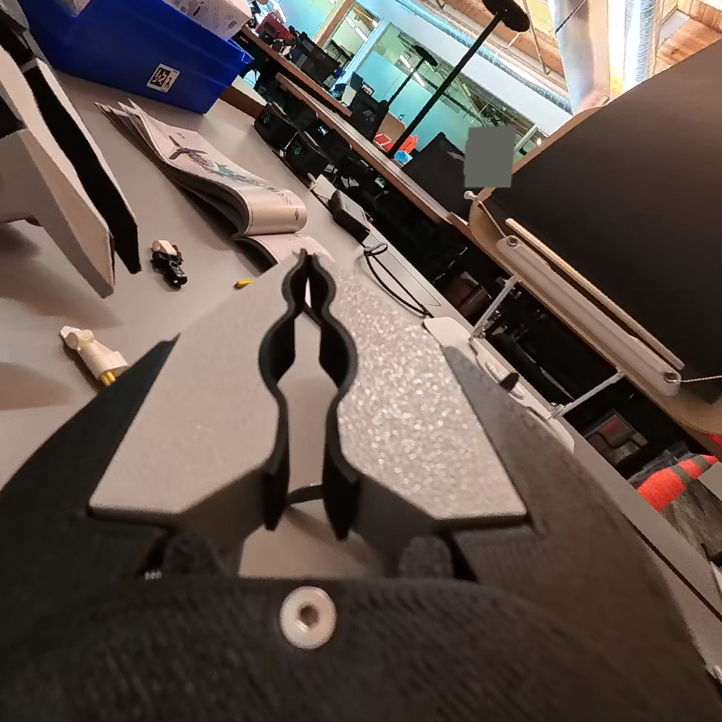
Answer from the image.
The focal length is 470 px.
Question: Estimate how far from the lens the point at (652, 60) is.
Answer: ~4023 mm

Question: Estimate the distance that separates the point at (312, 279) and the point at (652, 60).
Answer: ~5333 mm

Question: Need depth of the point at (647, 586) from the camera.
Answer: ~65 mm

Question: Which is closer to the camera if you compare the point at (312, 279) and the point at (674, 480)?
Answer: The point at (312, 279)

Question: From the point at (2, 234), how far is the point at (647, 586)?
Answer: ~255 mm

